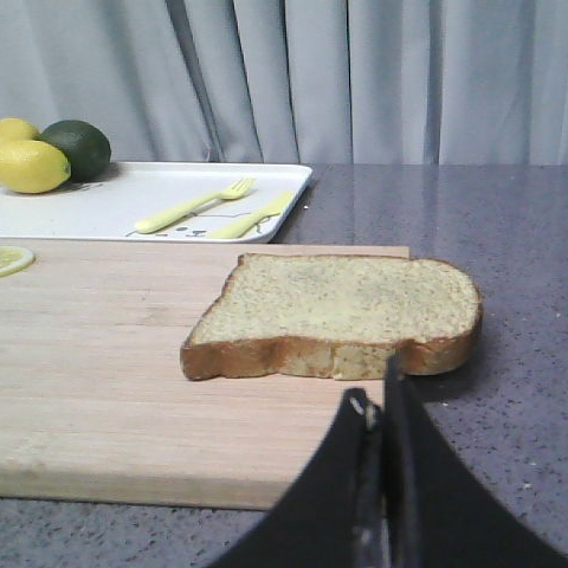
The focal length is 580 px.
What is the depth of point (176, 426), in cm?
24.1
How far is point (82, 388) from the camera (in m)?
0.266
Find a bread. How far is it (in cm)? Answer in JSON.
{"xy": [343, 315], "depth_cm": 29.3}
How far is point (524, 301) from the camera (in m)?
0.382
